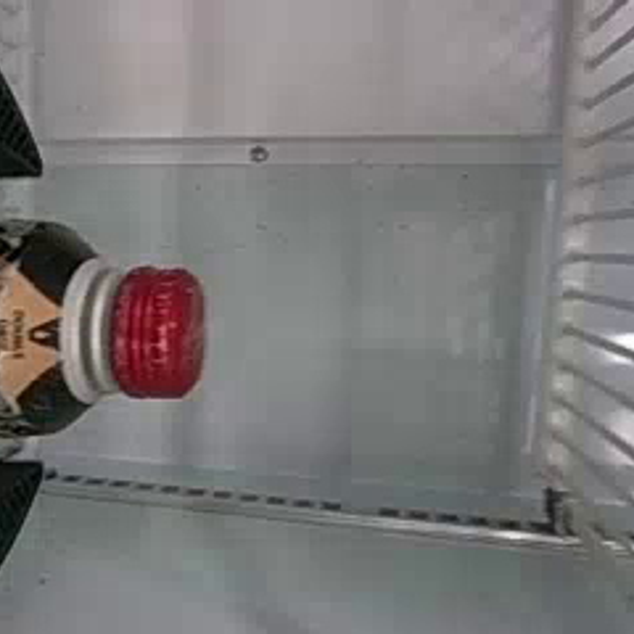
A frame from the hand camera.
Please work out how wide the red cap is. Answer in meters. No need to be exact.
Answer:
0.03 m
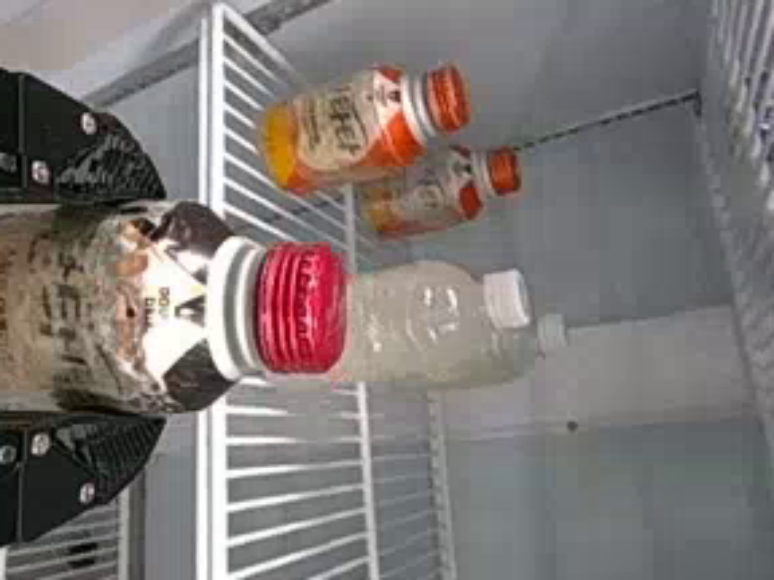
Please work out how wide the bottle at pixel (350, 130) is. Answer in meters. No need to be exact.
Answer:
0.06 m
